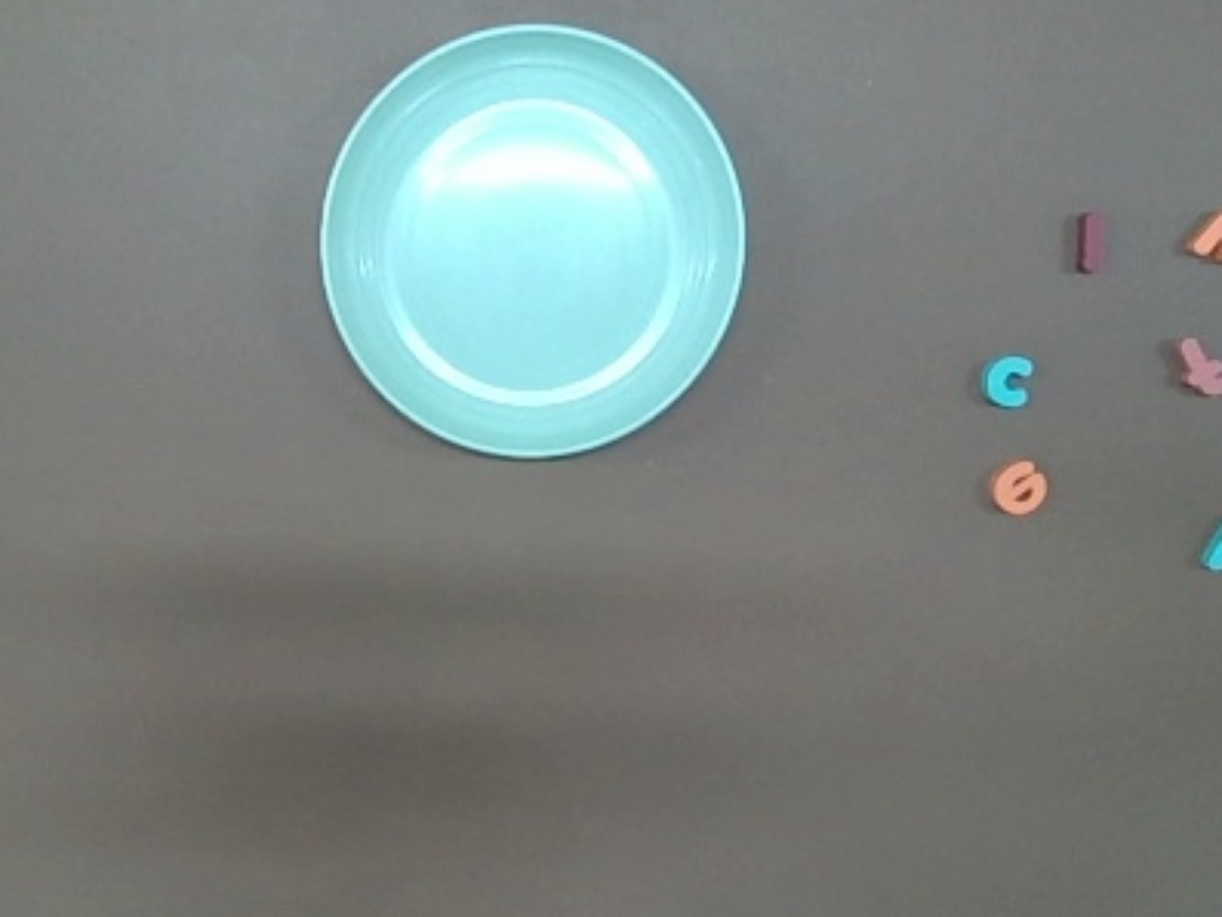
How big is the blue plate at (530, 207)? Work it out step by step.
Real size ≈ 19.8 cm
Opposite edges: (534, 26), (534, 456)
Size in the image = 456 - 26 = 430 px
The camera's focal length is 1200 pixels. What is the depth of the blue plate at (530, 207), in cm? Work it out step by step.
Depth = focal length * real size / size in the image = 1200 * 19.8 / 430 = 55.3 cm
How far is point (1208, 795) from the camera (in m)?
0.629
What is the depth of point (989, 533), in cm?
60.4
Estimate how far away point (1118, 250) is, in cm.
57.8
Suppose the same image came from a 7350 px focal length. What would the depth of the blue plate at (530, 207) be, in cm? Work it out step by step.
Depth = focal length * real size / size in the image = 7350 * 19.8 / 430 = 338.4 cm
